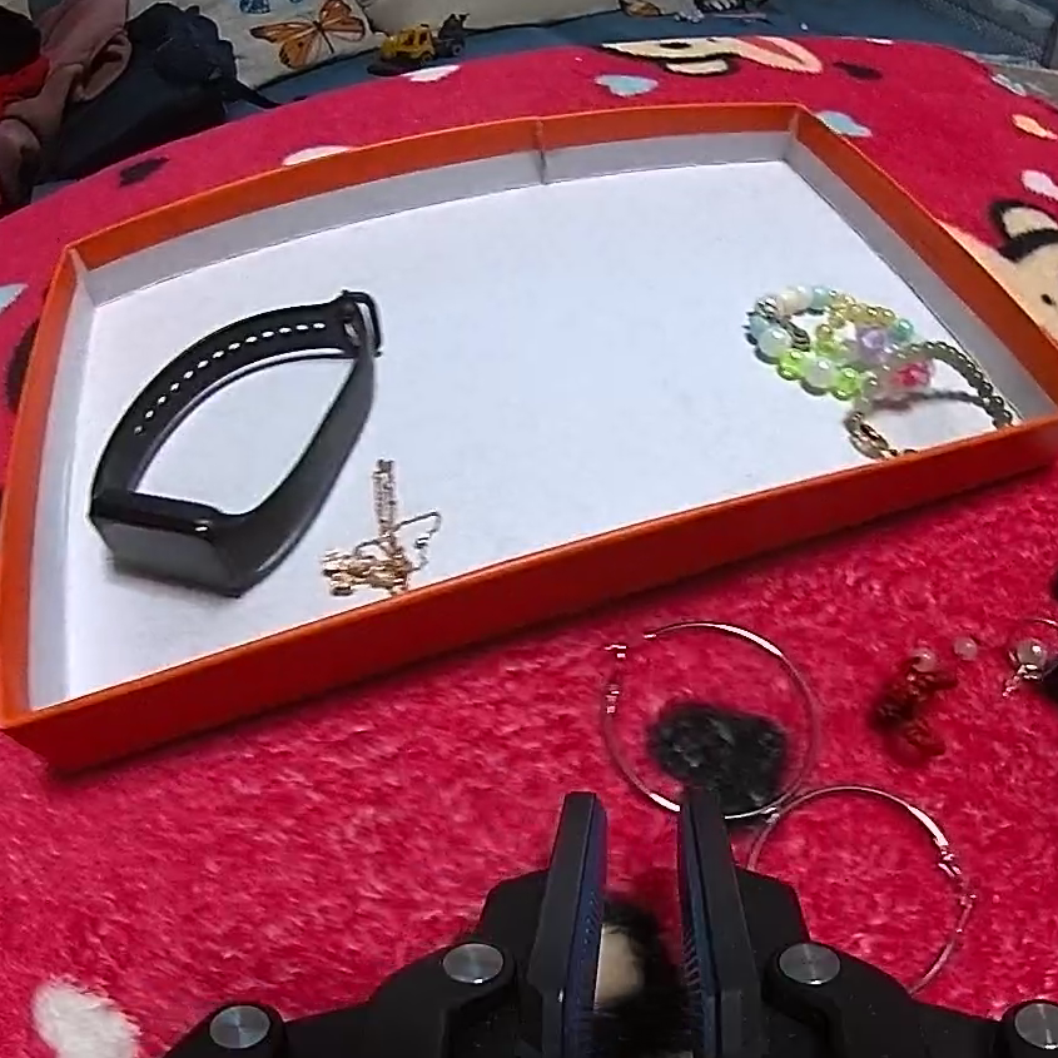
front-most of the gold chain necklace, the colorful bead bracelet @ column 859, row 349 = The gold chain necklace.
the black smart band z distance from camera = 15 cm.
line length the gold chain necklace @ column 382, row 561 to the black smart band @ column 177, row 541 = 5 cm.
